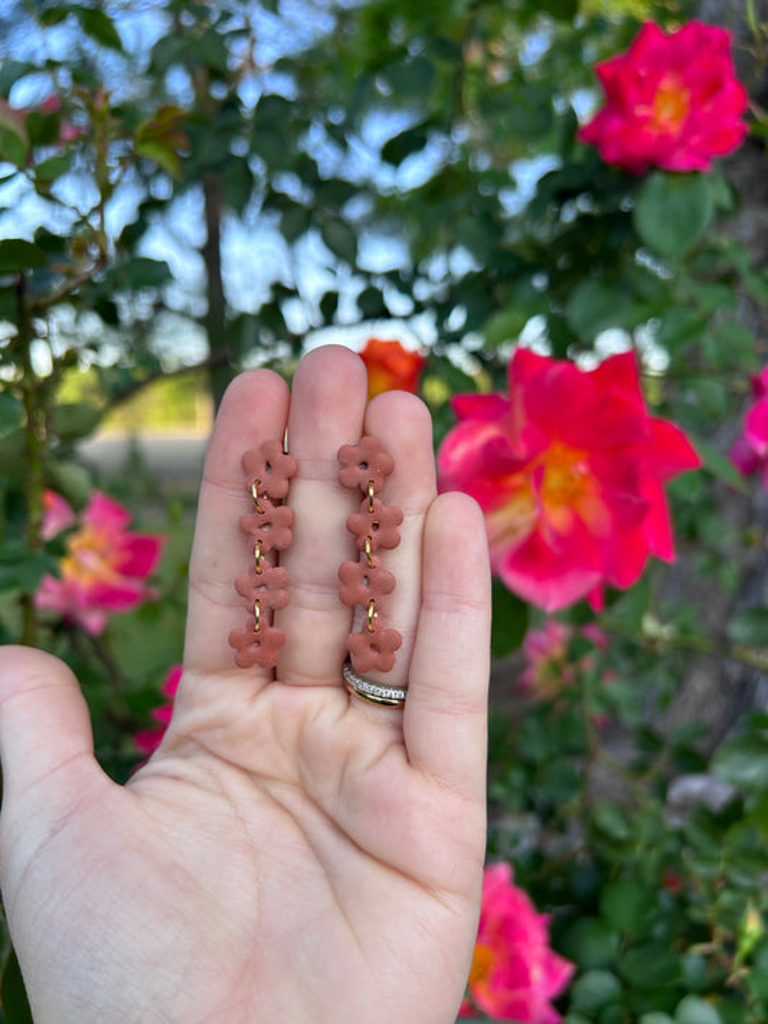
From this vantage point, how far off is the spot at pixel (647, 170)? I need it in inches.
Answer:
15.1 in
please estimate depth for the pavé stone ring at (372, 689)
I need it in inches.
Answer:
13.4 in
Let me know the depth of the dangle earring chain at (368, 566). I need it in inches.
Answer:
13.3 in
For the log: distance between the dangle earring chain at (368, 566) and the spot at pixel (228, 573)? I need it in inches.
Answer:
1.5 in
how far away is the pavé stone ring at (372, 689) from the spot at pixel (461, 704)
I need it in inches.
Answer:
1.0 in
